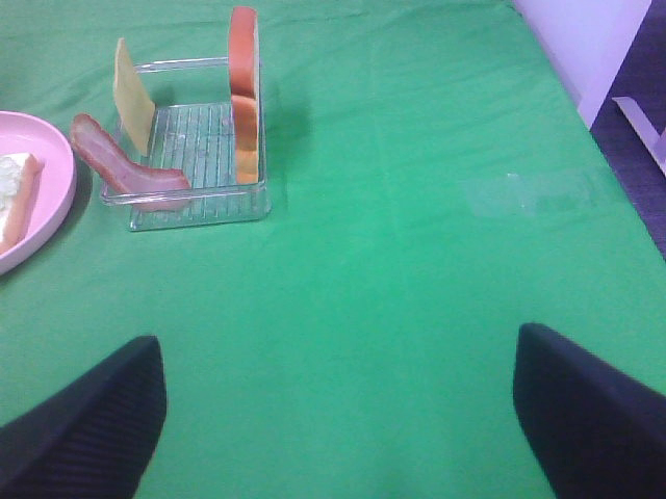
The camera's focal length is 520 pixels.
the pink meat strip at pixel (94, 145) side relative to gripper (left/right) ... Left.
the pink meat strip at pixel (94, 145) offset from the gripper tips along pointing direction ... 315 millimeters.
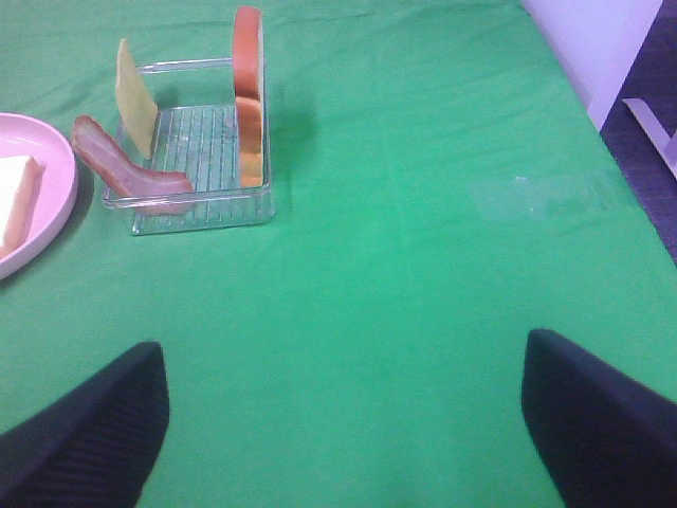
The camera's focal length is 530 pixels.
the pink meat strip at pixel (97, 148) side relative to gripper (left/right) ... Left.
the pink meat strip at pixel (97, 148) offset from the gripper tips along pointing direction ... 317 millimeters.
